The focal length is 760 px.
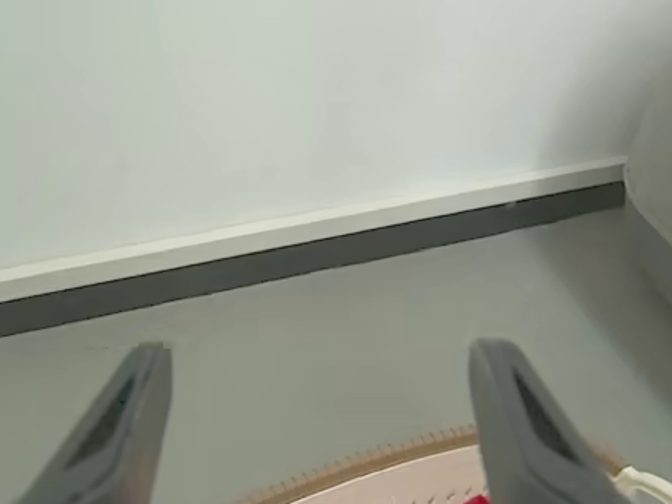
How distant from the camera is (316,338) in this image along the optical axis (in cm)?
67.0

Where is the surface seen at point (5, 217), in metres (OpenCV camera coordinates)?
(-0.254, -0.026, 0.573)

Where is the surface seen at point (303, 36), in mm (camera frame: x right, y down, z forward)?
(-25, -163, 583)

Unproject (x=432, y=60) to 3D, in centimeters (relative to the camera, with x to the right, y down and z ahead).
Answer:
(8.1, -16.1, 65.2)

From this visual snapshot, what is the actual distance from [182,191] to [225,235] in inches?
2.59

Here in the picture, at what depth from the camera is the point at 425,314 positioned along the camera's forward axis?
2.313 ft

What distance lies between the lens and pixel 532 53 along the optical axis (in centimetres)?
69.4

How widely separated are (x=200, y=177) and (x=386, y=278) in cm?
21.5

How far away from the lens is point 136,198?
2.017 feet

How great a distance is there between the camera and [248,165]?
64.2 cm

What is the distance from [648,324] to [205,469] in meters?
0.422

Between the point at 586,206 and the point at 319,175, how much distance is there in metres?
0.316

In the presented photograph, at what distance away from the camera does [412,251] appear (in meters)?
0.781

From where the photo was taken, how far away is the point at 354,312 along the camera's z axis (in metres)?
0.700

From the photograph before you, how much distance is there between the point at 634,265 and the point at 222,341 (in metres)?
0.415

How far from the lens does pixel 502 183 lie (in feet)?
2.567

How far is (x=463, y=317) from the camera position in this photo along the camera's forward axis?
27.73 inches

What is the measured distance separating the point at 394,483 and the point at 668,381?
0.343m
